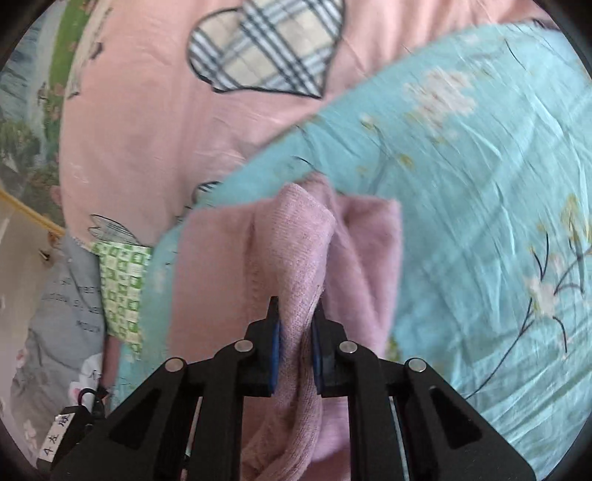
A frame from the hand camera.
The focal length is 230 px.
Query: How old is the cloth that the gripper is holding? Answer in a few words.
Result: Can't tell from the photo.
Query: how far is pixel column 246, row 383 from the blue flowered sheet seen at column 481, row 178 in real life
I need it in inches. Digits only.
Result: 6.4
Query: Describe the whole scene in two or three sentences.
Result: A black two-fingered gripper is pinching a dusty pink cloth that lies on light blue fabric with a floral branch pattern. Behind it is pink fabric decorated with a plaid heart, and more fabrics and part of a colourful picture can be seen at the left. The view is tilted, with dark rounded corners.
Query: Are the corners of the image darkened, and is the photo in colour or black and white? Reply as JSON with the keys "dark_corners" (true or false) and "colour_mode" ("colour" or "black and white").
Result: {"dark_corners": true, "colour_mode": "colour"}
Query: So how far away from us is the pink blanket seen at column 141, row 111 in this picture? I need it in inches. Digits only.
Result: 8.3
